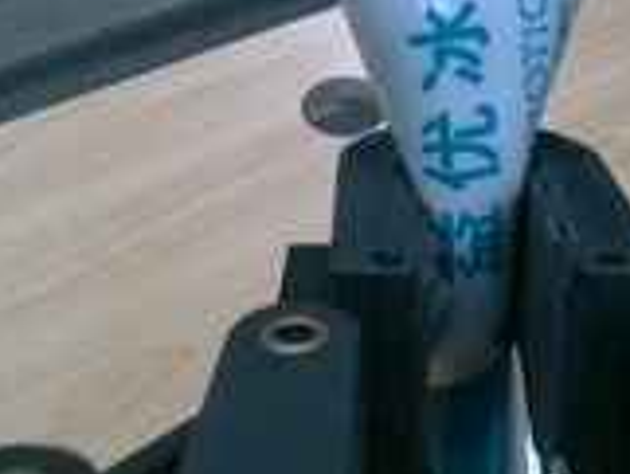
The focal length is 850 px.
* **camera depth of the spot at (549,29):** 8.3 centimetres
* **the spot at (538,264)-the spot at (225,68) closer to camera:** the spot at (538,264)
* **the spot at (628,315) z-depth:** 7.8 centimetres
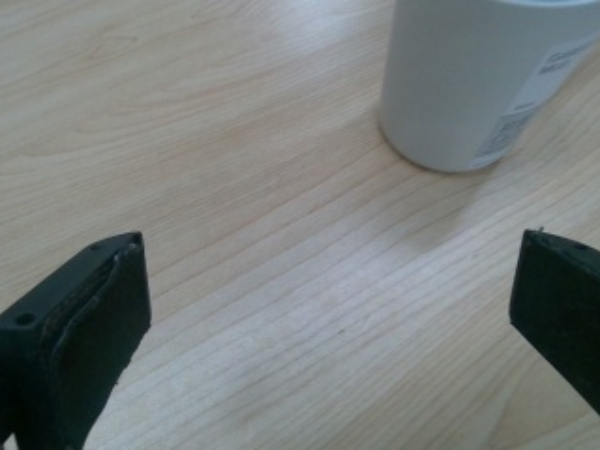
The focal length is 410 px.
* **camera depth of the spot at (597,160):** 20.8 centimetres
* **the spot at (398,167)-the spot at (68,68) closer to camera:** the spot at (398,167)
* **the spot at (94,171) z-depth:** 21.1 centimetres
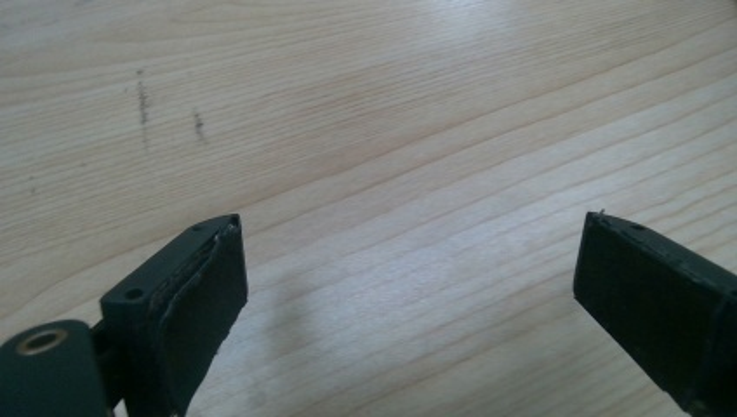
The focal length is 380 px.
* **camera depth of the spot at (70,264):** 12.7 centimetres
* **the spot at (202,89)-the spot at (638,221) closer to camera:** the spot at (638,221)
* **the spot at (315,261) z-depth:** 12.5 centimetres
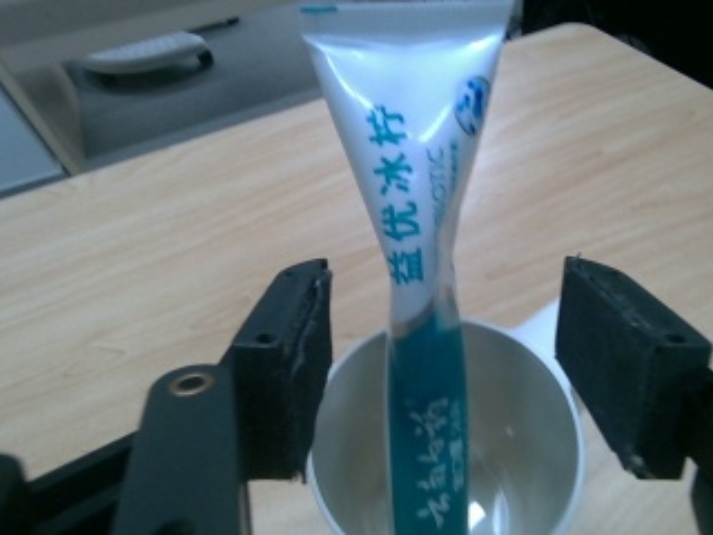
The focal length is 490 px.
* **camera depth of the spot at (1,161):** 129.2 centimetres
* **the spot at (134,422)-the spot at (549,373) closer to camera:** the spot at (549,373)
* **the spot at (335,373) z-depth:** 14.4 centimetres
